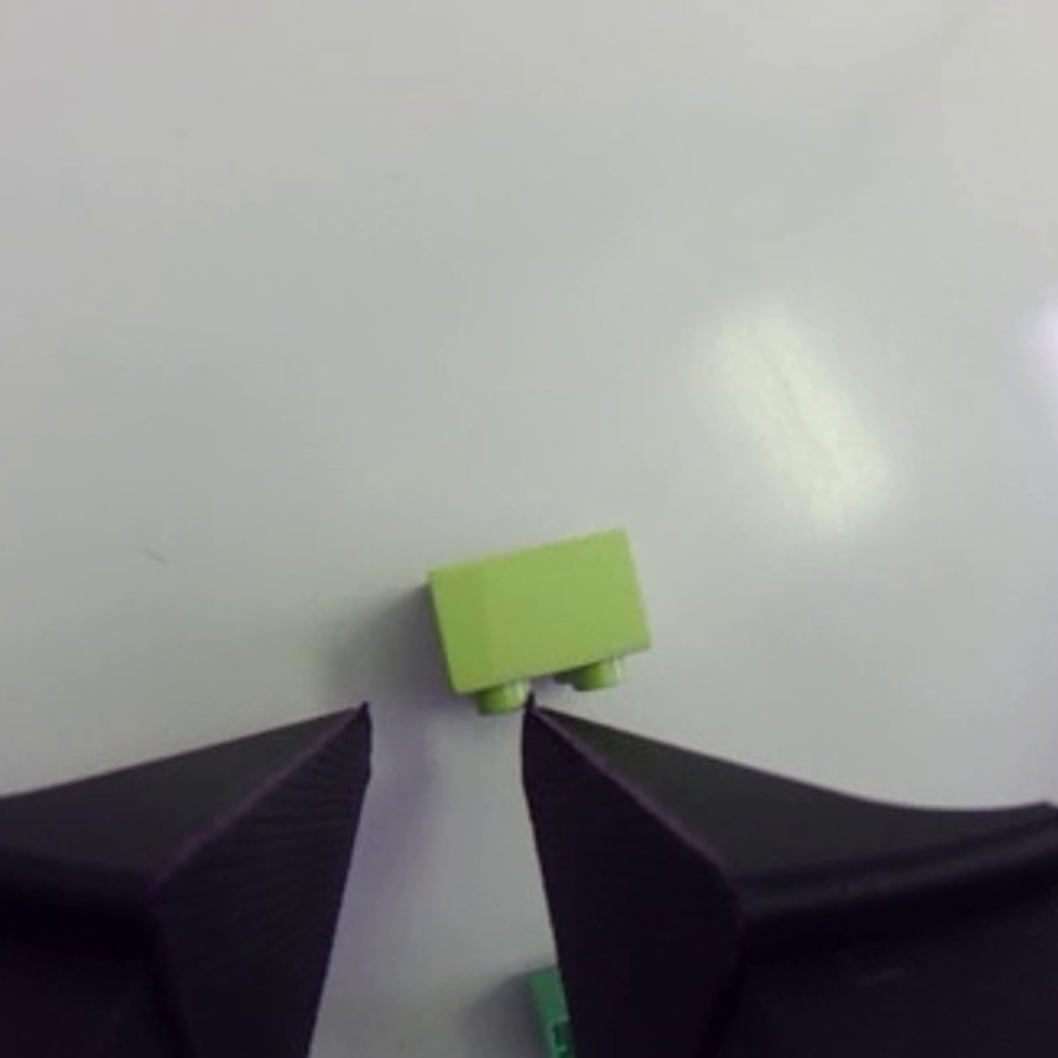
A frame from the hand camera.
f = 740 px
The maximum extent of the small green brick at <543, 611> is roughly 3 centimeters.
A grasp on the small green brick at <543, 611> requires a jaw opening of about 2 centimeters.
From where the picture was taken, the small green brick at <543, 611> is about 11 centimeters away.
